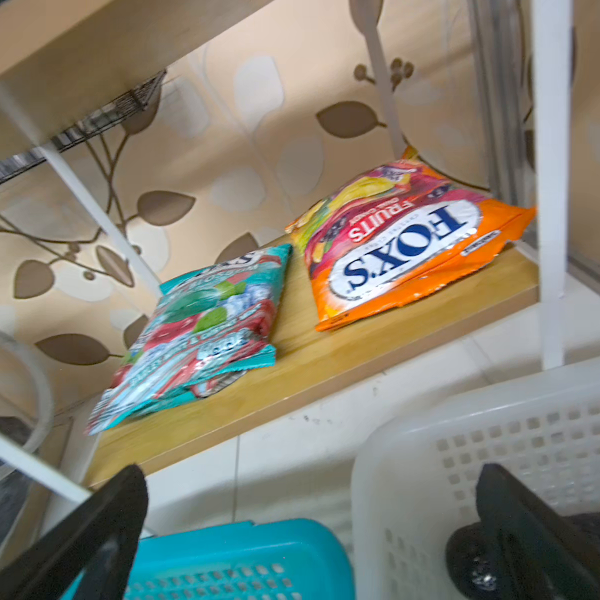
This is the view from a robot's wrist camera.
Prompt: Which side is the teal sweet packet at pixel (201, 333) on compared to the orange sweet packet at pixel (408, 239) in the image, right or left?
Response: left

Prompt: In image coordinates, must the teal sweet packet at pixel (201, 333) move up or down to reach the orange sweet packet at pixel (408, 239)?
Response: up

